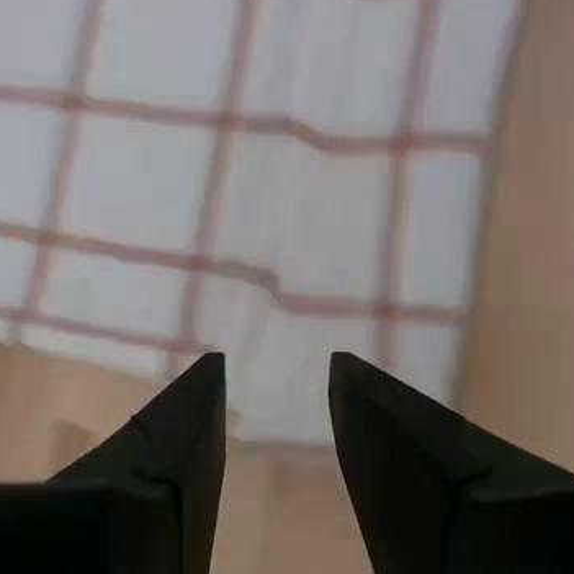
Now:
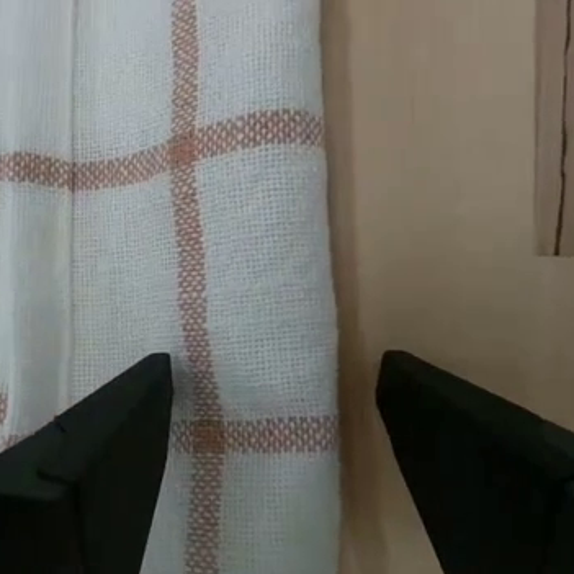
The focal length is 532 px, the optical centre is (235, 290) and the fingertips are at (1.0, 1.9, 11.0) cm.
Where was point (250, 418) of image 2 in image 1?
[413, 303]
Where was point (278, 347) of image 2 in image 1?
[441, 267]
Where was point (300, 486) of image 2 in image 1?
[439, 342]
